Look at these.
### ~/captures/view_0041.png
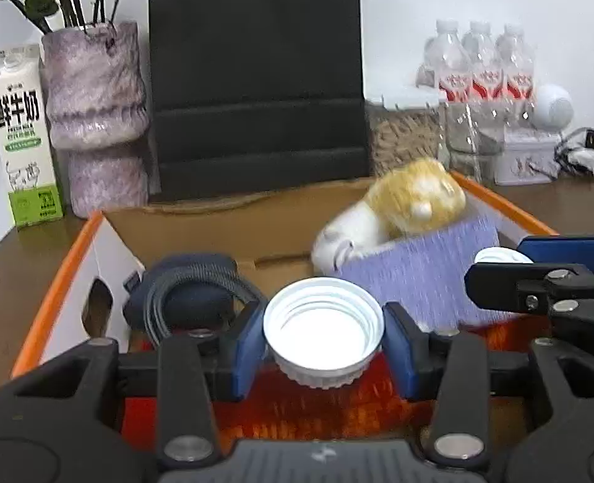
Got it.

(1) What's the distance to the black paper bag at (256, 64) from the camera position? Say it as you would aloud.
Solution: five hundred thirteen millimetres
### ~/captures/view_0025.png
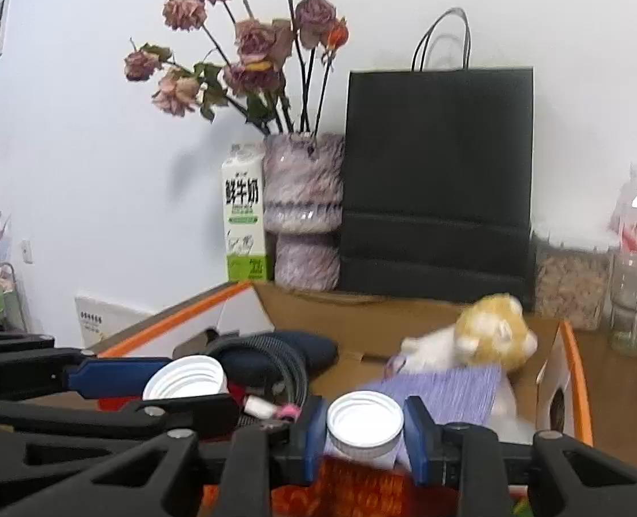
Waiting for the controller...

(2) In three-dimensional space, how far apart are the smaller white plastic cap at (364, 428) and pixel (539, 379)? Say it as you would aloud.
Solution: two hundred ninety millimetres
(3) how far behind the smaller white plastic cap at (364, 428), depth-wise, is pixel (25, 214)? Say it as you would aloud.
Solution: one thousand one hundred eighty-nine millimetres
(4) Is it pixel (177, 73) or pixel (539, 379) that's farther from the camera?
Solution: pixel (177, 73)
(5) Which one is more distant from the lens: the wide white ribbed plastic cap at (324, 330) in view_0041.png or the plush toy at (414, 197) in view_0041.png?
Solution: the plush toy
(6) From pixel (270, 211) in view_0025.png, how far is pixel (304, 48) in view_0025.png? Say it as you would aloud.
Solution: two hundred fifty millimetres
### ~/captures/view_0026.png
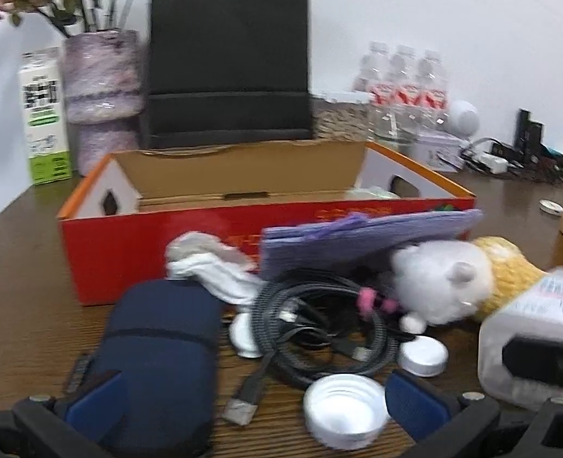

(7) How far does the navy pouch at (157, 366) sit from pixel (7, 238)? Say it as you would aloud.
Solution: three hundred forty-four millimetres
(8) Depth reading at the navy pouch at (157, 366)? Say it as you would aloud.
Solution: one hundred eighty-six millimetres
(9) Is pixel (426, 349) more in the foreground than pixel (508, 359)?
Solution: no
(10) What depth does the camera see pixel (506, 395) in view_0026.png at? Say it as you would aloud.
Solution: one hundred forty-nine millimetres
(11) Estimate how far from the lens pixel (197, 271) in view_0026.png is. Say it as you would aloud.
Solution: two hundred forty-eight millimetres
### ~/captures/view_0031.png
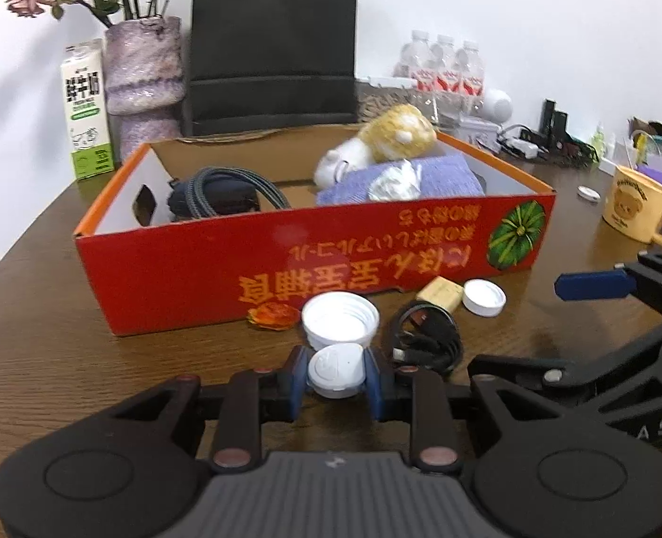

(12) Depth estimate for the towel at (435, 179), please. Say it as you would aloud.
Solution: two hundred sixty millimetres
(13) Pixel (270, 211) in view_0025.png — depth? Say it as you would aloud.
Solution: six hundred forty-four millimetres
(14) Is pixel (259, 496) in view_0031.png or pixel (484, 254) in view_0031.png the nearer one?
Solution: pixel (259, 496) in view_0031.png
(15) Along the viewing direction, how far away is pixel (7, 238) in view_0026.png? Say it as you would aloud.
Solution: four hundred two millimetres
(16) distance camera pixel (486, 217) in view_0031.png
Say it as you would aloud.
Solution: two hundred eighteen millimetres
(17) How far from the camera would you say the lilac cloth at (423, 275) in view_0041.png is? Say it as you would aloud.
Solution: two hundred ninety-four millimetres
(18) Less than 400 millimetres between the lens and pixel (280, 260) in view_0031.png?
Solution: yes
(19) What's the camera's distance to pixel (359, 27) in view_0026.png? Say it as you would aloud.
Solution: seven hundred nineteen millimetres
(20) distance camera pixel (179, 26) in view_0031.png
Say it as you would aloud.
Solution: four hundred nineteen millimetres
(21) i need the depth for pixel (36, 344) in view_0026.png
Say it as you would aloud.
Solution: two hundred thirty-seven millimetres
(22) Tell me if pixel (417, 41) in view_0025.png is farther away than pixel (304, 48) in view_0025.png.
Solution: yes
